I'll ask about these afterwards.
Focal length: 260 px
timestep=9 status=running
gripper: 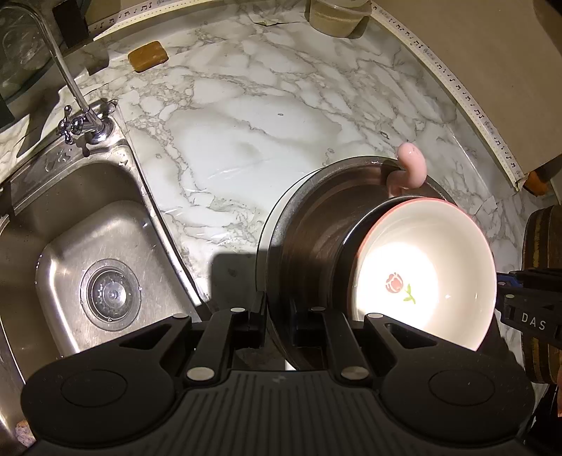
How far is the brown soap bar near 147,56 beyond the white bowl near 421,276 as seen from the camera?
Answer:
0.103 metres behind.
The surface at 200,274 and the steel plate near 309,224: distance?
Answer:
My estimate is 0.116 metres.
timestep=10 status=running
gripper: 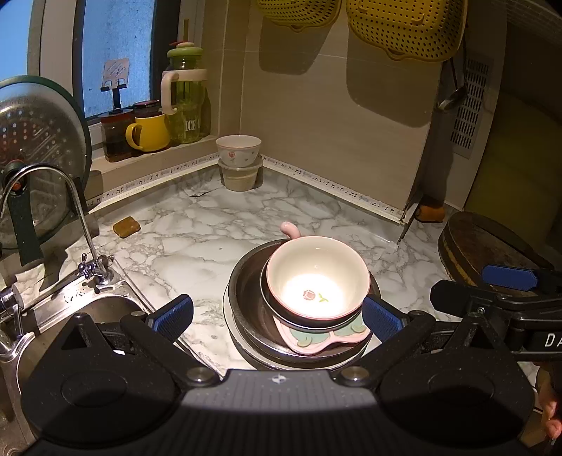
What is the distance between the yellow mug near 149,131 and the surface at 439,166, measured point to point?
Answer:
About 0.748 metres apart.
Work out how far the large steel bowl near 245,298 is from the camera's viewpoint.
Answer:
0.308 metres from the camera.
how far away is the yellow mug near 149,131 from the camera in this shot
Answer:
0.503 metres, roughly.
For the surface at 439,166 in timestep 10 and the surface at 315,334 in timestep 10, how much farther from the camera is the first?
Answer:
My estimate is 0.369 metres.
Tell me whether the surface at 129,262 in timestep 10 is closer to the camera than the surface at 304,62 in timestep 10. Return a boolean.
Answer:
true
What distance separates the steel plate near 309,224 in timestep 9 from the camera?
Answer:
Maybe 0.165 metres.
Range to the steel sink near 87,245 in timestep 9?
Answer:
About 0.344 metres from the camera.
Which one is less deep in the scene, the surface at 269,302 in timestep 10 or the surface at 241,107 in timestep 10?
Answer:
That would be the surface at 269,302 in timestep 10.
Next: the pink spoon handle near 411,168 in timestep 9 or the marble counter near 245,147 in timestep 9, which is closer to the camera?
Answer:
The pink spoon handle is closer.
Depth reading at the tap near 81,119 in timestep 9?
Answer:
The tap near 81,119 in timestep 9 sits about 0.220 metres away.
